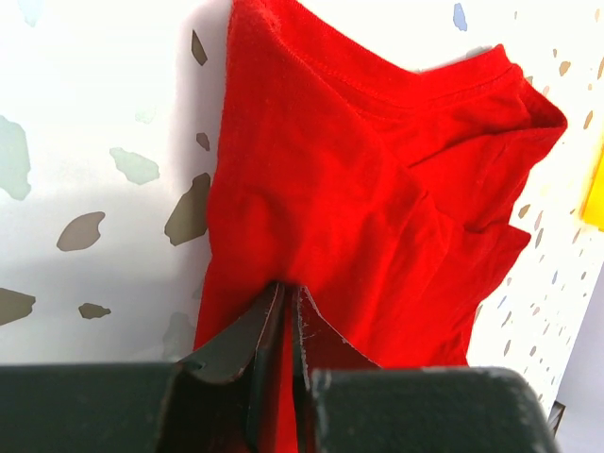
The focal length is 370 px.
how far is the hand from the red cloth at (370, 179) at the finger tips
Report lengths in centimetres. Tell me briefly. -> 5.7 centimeters in a straight line.
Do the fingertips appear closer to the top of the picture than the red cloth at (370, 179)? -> No.
